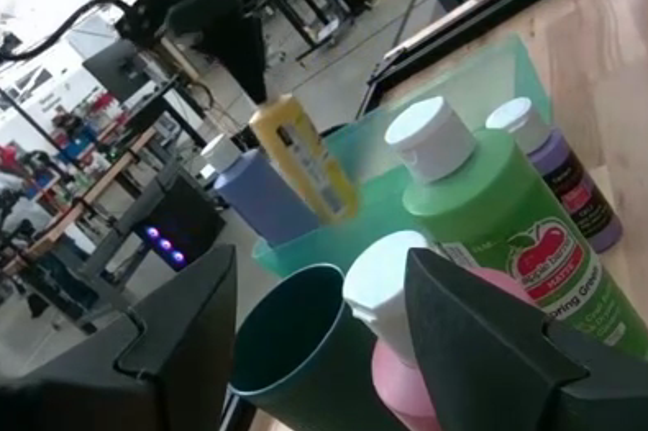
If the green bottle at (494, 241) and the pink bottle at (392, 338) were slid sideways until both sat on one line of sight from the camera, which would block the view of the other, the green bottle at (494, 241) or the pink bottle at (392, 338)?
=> the pink bottle
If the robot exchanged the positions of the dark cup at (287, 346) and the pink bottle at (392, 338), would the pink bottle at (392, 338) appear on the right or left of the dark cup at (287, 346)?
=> left
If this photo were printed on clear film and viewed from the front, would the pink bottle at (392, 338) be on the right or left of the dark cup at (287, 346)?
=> right
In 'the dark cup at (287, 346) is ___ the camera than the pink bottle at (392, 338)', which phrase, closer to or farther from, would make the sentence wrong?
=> closer to
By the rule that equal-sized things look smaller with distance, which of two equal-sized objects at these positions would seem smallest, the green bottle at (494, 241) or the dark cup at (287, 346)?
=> the dark cup
